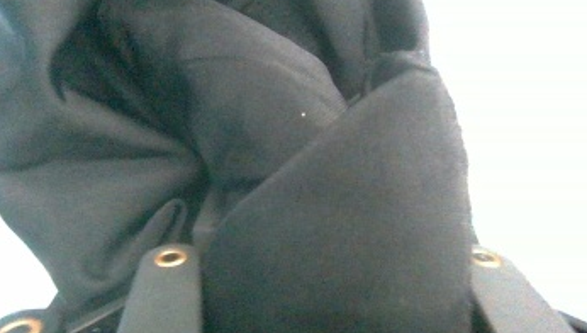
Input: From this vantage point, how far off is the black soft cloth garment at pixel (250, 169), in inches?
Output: About 3.8 inches.
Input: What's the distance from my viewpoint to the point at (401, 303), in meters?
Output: About 0.061 meters.
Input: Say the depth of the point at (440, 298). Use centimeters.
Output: About 6.2 centimeters.
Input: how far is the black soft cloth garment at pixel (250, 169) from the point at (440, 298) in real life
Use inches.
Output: About 2.1 inches.
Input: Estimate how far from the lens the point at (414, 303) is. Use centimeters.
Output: About 6.1 centimeters.
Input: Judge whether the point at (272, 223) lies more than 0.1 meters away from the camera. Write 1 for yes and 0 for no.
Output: 0
